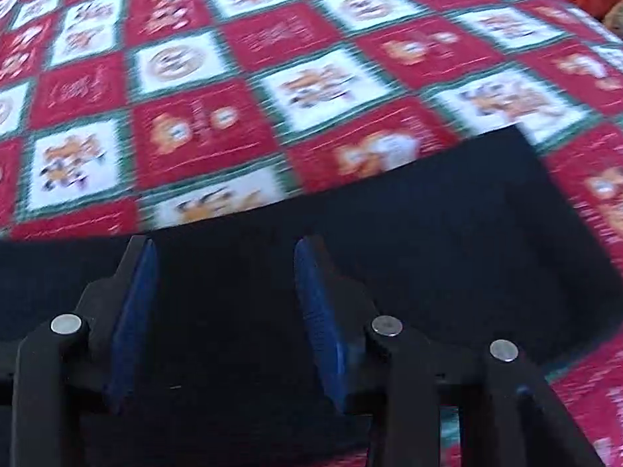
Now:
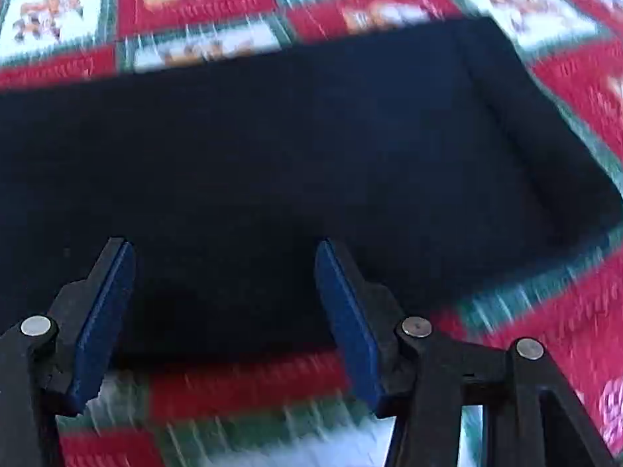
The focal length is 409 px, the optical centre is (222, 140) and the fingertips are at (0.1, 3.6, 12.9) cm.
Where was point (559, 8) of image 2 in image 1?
[545, 100]
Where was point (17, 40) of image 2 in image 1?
[47, 189]
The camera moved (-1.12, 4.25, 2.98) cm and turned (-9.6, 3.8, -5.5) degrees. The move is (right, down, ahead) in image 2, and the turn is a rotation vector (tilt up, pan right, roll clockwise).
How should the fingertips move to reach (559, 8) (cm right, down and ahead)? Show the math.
Match in image 1: (545, 100)
Lens distortion: too large to triangulate
Depth by eye ≈ 18.1 cm
Right of the camera ≈ 21.2 cm
Down from the camera ≈ -8.3 cm
Offset = (right, down, depth) − fingertips = (21.2, -8.3, 18.1) − (0.1, 3.6, 12.9) = (21.1, -11.9, 5.2) cm
Would closing now pinch that exact spot? no
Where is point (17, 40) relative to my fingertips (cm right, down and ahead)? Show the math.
Match in image 1: (47, 189)
Lens distortion: too large to triangulate
Depth by eye ≈ 23.9 cm
Right of the camera ≈ -13.5 cm
Down from the camera ≈ -6.6 cm
Offset = (right, down, depth) − fingertips = (-13.5, -6.6, 23.9) − (0.1, 3.6, 12.9) = (-13.6, -10.2, 11.0) cm
Would closing now pinch that exact spot? no
